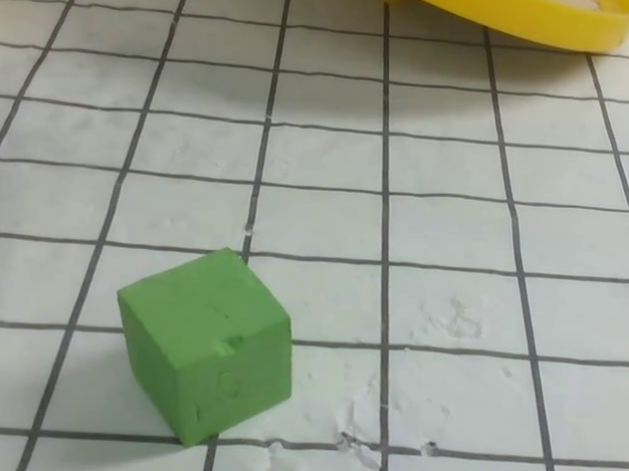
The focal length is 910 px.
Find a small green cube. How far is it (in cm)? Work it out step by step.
Position in the image: (203, 317)
Edge pixels: (173, 268), (247, 417)
Apparent size = √((247 − 173)² + (417 − 268)²) = 166 px
Actual size ≈ 4.6 cm
Distance from the camera = focal length × actual size / apparent size = 910 × 4.6 / 166 = 25.2 cm
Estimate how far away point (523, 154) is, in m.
0.370
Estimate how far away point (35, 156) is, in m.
0.337
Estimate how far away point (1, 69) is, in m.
0.374
